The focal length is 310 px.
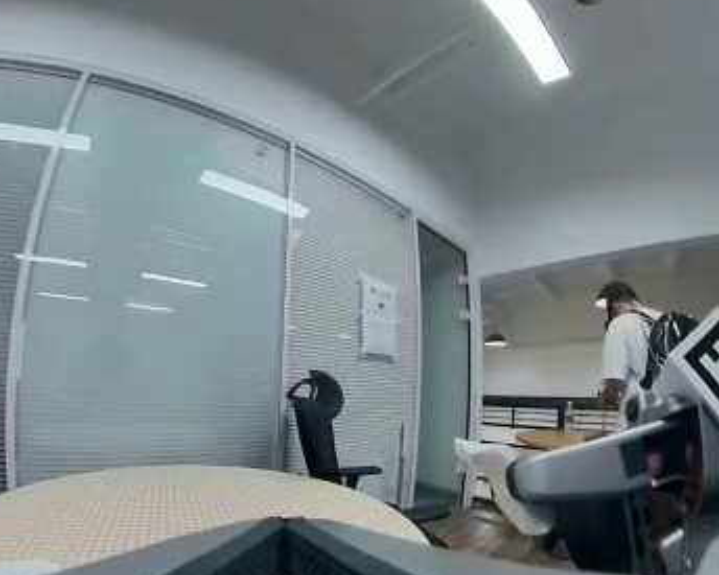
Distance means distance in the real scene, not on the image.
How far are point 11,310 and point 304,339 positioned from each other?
4.013ft

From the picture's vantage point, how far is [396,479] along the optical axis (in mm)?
1771

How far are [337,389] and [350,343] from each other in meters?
0.67

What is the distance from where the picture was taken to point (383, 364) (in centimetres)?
188.9

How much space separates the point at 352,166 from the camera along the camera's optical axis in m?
2.09

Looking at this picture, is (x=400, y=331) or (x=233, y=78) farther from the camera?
(x=400, y=331)

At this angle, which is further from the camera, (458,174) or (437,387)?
(458,174)

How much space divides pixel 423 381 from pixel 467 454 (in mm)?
2694

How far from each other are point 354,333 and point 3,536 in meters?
1.66

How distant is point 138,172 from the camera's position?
109.2cm

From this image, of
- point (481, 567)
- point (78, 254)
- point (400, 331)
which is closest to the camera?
point (481, 567)

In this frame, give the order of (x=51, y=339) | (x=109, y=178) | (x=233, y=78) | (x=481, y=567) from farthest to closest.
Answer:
(x=233, y=78)
(x=109, y=178)
(x=51, y=339)
(x=481, y=567)

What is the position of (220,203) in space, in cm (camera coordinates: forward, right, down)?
(133.7, -59.6, -39.7)

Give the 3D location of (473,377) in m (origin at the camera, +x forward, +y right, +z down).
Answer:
(2.793, 1.039, 0.759)

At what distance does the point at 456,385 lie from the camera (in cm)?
276.0

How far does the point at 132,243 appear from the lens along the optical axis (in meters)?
1.01

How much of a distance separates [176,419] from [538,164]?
363.1 centimetres

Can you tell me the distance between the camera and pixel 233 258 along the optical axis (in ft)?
4.32

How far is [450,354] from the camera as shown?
2837 millimetres

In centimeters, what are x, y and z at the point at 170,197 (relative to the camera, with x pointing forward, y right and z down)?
(116.7, -74.8, -40.9)

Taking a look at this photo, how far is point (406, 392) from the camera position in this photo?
2013mm

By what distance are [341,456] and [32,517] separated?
1404 mm

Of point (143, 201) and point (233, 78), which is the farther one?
point (233, 78)
